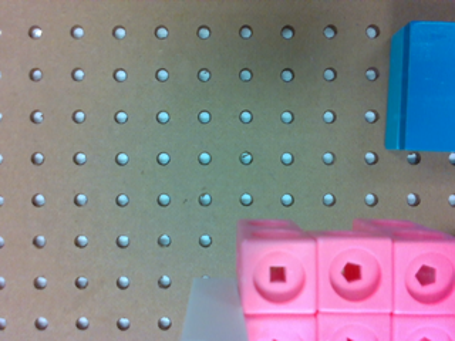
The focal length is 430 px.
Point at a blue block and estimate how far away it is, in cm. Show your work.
Location: (421, 105)
Endpoints: (420, 22), (420, 149)
Size in the image = 149 - 22 = 127 px
Actual size ≈ 6.8 cm
Depth = focal length × actual size / size in the image = 430 × 6.8 / 127 = 23.0 cm
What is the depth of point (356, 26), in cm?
26.3
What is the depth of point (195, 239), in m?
0.267
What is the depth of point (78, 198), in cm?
26.7
